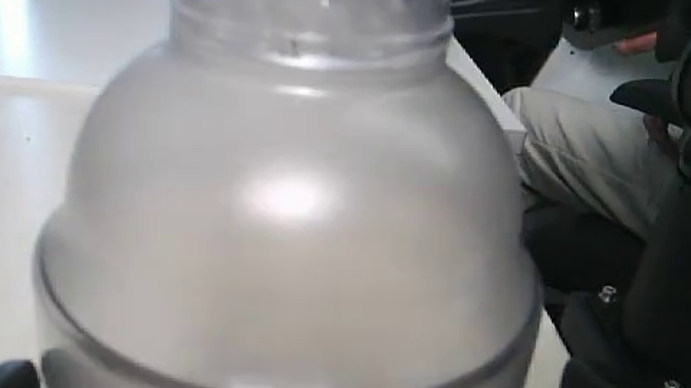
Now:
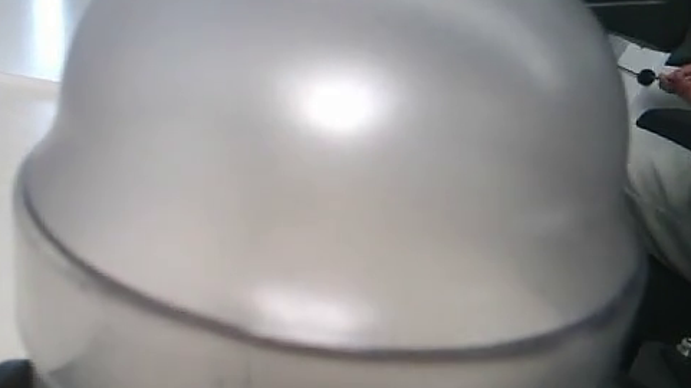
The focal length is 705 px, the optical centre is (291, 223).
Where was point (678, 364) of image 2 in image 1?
[600, 309]
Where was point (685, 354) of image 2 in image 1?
[606, 300]
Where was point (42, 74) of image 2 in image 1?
[10, 70]
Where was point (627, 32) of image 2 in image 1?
[512, 37]
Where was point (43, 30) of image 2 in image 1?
[9, 26]
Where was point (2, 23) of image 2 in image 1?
out of view
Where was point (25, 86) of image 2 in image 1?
out of view
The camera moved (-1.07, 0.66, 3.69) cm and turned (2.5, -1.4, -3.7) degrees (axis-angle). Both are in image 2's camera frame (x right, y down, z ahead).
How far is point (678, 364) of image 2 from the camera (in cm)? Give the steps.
In image 1: (600, 309)
Lens distortion: small
Corrected for the turn = (600, 309) rotated by (-2.5, 1.4, 3.7) degrees = (616, 362)
Disparity in x = 616 - 678 = -62 px
Pixels from centre = 616 - 291 = 325 px
Depth = (focal length * move right - pixels from centre * move ahead) / disparity = (705 * (-1.07) - 325 * 3.69) / (-62) = (-754.35 - 1199.25) / (-62) = -1953.6 / (-62) = 31.5 cm
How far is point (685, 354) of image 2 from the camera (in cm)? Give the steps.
In image 1: (606, 300)
Lens distortion: small
Corrected for the turn = (606, 300) rotated by (-2.5, 1.4, 3.7) degrees = (622, 353)
Disparity in x = 622 - 685 = -63 px
Pixels from centre = 622 - 291 = 331 px
Depth = (focal length * move right - pixels from centre * move ahead) / disparity = (705 * (-1.07) - 331 * 3.69) / (-63) = (-754.35 - 1221.39) / (-63) = -1975.74 / (-63) = 31.4 cm
